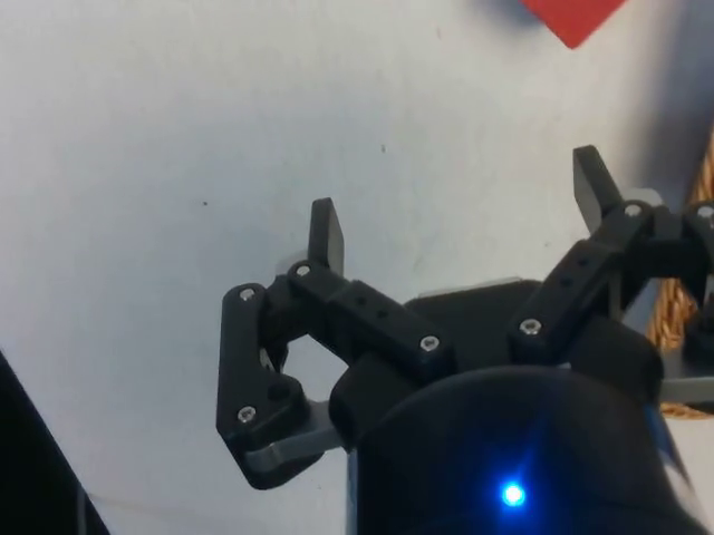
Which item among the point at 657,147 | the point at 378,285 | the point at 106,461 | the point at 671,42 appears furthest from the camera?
the point at 106,461

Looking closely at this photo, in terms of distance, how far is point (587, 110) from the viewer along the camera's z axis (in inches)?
14.81

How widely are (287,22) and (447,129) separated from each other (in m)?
0.10

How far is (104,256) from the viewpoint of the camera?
0.44 meters

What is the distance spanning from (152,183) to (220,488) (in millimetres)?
293

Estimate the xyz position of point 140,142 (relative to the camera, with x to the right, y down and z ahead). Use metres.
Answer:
(-0.125, -0.078, 0.388)

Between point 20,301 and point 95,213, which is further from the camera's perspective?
point 20,301

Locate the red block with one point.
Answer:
[576, 17]

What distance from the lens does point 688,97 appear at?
37.1 centimetres

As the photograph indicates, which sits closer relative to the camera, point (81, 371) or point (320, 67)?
point (320, 67)

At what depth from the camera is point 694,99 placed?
37.2 centimetres

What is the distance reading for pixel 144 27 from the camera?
0.35 metres

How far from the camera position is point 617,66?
0.36m

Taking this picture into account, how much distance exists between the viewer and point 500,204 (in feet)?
1.35

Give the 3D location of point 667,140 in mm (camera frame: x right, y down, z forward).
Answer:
(174, -78, 387)

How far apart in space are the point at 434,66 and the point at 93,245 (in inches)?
9.35

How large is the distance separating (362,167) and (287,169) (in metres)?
0.04

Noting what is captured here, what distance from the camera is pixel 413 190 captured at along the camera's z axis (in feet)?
1.33
